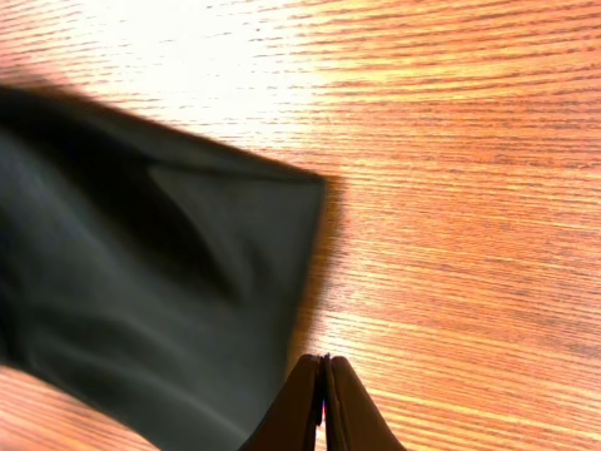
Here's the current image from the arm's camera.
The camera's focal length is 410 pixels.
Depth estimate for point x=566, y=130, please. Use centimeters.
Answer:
Point x=566, y=130 appears at a camera distance of 11.3 centimetres.
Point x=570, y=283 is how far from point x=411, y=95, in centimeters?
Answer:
The Euclidean distance from point x=411, y=95 to point x=570, y=283 measures 8.0 centimetres.
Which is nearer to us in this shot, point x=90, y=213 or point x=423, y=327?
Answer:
For point x=90, y=213 versus point x=423, y=327, closer to the camera is point x=423, y=327.
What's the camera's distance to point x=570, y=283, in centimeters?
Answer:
The image puts point x=570, y=283 at a depth of 12.6 centimetres.
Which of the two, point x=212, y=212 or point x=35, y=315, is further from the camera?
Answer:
Measured from the camera, the farther of point x=212, y=212 and point x=35, y=315 is point x=35, y=315.
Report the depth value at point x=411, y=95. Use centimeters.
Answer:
The distance between the lens and point x=411, y=95 is 12.8 centimetres.
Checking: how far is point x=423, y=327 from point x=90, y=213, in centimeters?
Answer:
The 3D distance between point x=423, y=327 and point x=90, y=213 comes to 15.7 centimetres.
